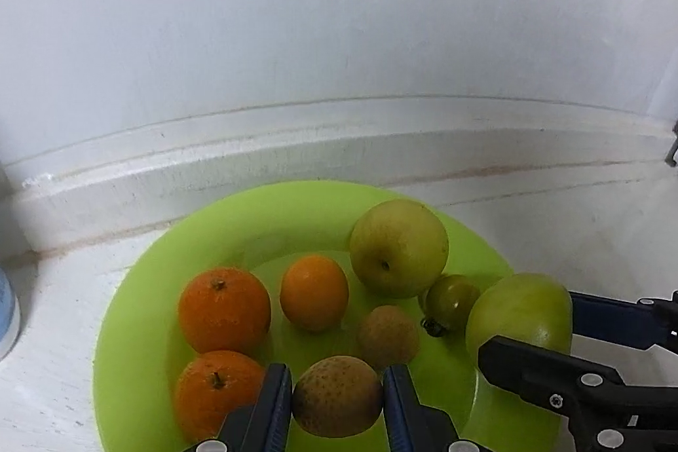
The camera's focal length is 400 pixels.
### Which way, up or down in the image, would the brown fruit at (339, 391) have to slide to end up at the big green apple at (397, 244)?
up

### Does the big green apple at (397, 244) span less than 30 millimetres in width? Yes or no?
no

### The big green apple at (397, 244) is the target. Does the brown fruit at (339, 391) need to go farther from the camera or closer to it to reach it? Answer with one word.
farther

